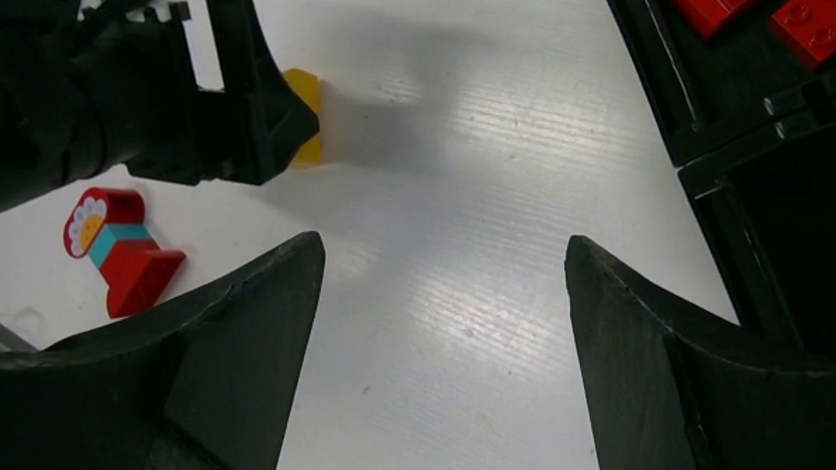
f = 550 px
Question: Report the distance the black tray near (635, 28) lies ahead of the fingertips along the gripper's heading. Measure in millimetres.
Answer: 153 millimetres in the pointing direction.

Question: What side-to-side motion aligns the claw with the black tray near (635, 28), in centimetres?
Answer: 9.1 centimetres right or so.

